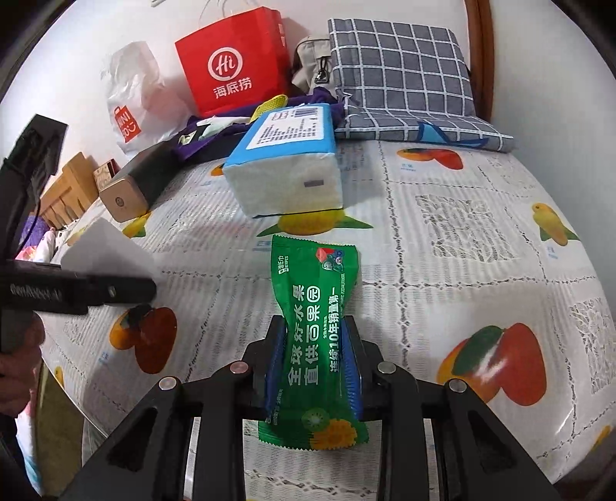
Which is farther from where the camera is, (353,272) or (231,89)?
(231,89)

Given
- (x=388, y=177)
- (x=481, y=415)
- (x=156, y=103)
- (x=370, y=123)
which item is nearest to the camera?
(x=481, y=415)

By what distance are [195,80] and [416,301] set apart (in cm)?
61.7

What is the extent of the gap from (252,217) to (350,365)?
0.160 m

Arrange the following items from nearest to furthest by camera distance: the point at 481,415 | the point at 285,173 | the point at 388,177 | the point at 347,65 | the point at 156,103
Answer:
the point at 481,415 < the point at 285,173 < the point at 388,177 < the point at 347,65 < the point at 156,103

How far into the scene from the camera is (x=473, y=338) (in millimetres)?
107

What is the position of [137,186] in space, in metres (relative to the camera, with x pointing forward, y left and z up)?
(0.239, 0.232, 0.099)

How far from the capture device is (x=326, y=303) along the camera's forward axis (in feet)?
0.415

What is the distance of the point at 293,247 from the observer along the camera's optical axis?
14.6 centimetres

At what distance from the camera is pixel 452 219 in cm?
17.0

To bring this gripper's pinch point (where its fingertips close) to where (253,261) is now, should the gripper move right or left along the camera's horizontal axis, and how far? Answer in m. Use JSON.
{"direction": "left", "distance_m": 0.045}

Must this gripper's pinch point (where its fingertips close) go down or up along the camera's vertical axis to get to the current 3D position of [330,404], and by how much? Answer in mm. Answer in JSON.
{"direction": "down", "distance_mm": 29}

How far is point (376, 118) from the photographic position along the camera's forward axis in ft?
0.941

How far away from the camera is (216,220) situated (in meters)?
0.216

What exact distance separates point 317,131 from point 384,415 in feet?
0.645

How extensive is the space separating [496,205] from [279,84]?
47.1 centimetres

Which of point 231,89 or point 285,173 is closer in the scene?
point 285,173

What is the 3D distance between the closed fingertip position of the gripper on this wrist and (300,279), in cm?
2.8

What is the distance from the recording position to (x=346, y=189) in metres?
0.213

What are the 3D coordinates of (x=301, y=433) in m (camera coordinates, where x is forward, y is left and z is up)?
(0.087, 0.005, -0.077)

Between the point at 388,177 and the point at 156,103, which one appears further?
the point at 156,103

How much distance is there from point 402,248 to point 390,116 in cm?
27.0

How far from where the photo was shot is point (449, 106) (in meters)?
0.317

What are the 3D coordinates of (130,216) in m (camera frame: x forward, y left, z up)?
(0.264, 0.264, 0.066)

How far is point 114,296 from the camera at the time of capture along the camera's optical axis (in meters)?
0.108

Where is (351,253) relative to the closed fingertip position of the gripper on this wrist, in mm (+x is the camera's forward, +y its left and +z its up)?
(22, -23, 42)

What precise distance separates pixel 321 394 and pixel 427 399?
51mm
